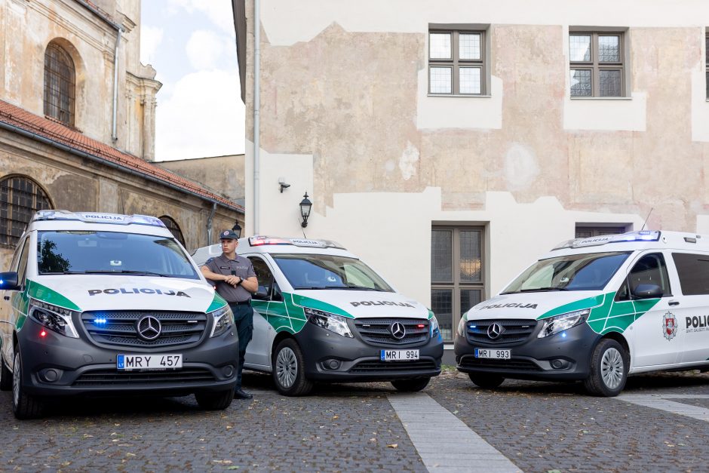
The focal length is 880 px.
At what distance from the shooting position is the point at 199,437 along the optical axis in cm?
704

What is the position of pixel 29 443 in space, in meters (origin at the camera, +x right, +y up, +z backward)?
(-2.48, -1.58, -6.67)

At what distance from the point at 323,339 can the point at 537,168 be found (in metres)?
9.52

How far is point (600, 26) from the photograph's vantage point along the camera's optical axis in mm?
18344

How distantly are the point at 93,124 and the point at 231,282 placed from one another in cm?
2849

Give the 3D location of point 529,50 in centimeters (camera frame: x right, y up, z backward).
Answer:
(365, 388, -1825)

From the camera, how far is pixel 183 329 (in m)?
7.96

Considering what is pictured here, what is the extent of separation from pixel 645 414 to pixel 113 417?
523cm

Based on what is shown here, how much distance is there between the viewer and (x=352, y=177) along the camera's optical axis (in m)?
18.0

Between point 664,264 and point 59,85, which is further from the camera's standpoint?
point 59,85

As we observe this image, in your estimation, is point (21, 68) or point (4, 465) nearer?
point (4, 465)

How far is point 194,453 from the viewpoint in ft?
20.7

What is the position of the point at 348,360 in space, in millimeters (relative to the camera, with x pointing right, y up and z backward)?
(-64, -1407, -9898)

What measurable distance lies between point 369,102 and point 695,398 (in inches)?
381

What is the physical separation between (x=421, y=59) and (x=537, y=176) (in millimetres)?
3426

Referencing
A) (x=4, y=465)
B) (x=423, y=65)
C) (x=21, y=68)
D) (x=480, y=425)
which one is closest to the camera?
(x=4, y=465)

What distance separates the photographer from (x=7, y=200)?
78.3 ft

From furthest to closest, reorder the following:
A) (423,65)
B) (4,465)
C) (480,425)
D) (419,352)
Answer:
(423,65) > (419,352) > (480,425) > (4,465)

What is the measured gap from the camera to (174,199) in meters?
32.6

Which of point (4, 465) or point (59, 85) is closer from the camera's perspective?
point (4, 465)

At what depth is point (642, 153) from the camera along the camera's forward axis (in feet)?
59.6

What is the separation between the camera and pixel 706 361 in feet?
39.5

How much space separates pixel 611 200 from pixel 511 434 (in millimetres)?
11661
